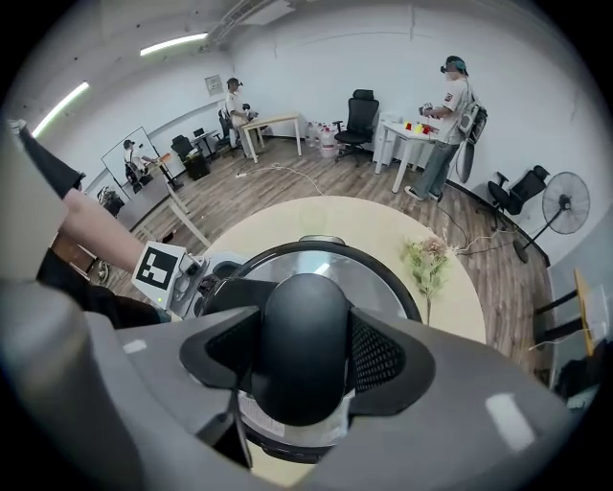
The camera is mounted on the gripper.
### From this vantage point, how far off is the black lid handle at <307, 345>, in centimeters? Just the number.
6.3

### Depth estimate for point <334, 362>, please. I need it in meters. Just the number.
0.065

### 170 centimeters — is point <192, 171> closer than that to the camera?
nope

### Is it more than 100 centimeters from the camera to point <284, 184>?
yep

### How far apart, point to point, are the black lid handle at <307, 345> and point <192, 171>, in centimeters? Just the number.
396.1

